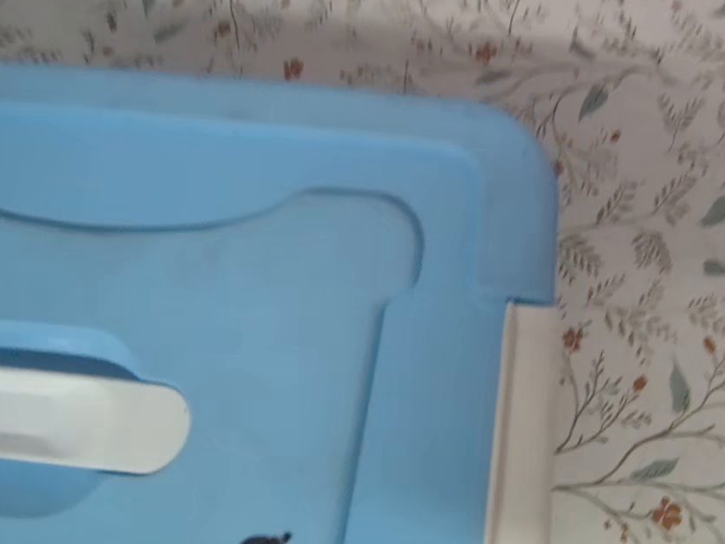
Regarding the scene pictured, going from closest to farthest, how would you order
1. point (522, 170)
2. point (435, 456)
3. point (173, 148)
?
point (435, 456) → point (522, 170) → point (173, 148)

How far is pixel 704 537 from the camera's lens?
29.3 centimetres

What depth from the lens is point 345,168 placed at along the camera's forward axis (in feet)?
0.70

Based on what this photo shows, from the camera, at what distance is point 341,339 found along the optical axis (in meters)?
0.19

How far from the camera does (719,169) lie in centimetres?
35.4

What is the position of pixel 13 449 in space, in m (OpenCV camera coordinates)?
(-0.097, 0.048, 0.208)

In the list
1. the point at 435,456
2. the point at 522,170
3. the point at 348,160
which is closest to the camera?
the point at 435,456

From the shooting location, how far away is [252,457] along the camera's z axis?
189mm

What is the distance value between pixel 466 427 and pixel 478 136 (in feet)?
0.31

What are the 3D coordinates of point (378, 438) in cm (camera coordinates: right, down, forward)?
(0.7, 4.6, 18.0)

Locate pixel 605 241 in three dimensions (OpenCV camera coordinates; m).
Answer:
(0.161, -0.019, 0.360)

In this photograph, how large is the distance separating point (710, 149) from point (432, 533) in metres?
0.33

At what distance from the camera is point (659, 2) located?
40.7cm

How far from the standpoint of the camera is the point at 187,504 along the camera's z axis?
190 millimetres

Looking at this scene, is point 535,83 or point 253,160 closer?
point 253,160

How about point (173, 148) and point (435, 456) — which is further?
point (173, 148)

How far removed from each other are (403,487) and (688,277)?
0.855ft

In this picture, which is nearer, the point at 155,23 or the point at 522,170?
the point at 522,170

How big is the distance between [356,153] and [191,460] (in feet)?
0.34

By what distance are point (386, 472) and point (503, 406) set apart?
0.125ft

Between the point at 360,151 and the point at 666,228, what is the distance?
242mm

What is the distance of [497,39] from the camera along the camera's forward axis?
431mm

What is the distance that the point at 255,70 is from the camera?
47.3cm
